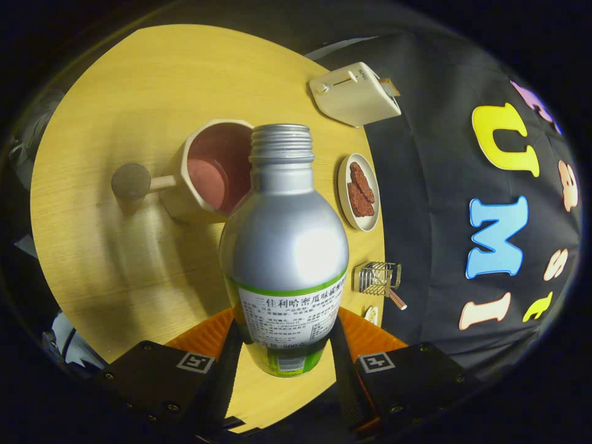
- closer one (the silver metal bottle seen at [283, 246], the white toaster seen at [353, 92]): the silver metal bottle
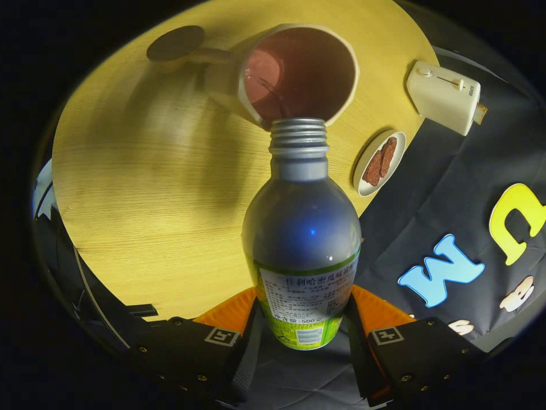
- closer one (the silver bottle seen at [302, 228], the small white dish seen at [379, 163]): the silver bottle
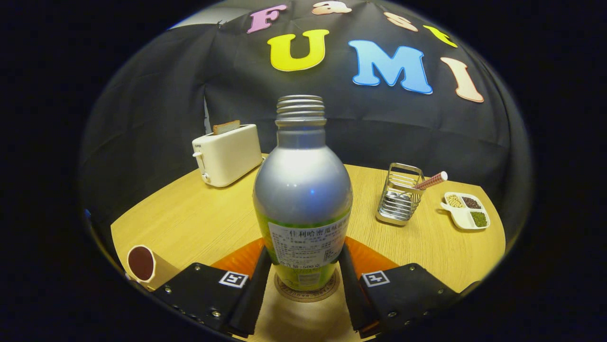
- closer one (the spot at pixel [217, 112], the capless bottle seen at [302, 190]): the capless bottle seen at [302, 190]
